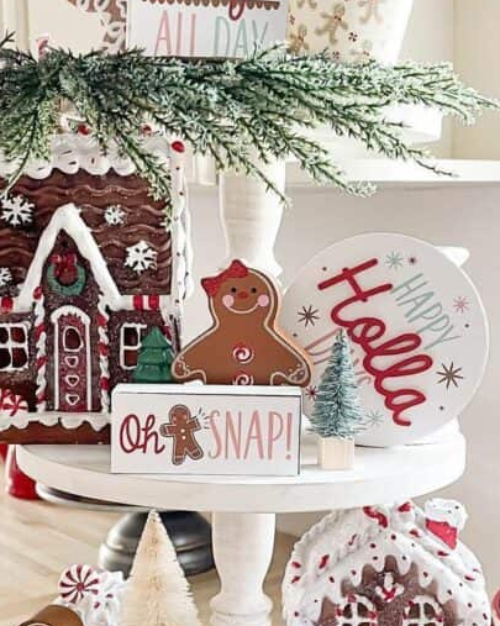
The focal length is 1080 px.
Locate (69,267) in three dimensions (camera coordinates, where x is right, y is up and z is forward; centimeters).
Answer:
(-13, 3, 79)

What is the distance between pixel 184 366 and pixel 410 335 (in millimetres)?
170

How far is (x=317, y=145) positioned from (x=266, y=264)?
6.6 inches

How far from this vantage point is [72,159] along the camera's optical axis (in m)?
0.79

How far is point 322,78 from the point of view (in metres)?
0.68

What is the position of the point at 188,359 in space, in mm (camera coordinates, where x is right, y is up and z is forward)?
(-43, -33, 746)

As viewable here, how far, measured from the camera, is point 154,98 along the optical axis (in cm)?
67

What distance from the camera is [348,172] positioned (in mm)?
1026

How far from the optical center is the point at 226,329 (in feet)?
2.44

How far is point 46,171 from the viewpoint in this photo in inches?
31.1

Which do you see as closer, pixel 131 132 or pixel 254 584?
pixel 131 132

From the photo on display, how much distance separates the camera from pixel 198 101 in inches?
26.4

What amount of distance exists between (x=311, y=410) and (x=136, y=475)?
0.13 metres

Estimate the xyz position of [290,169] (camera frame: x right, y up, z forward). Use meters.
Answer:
(0.04, 0.15, 1.16)

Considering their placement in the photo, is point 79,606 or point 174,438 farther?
point 79,606

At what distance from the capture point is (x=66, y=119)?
2.79ft

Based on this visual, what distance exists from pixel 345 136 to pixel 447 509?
1.10 ft

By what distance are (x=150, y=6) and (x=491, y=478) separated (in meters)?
0.97

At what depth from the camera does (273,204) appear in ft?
2.74

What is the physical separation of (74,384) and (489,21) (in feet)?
2.98
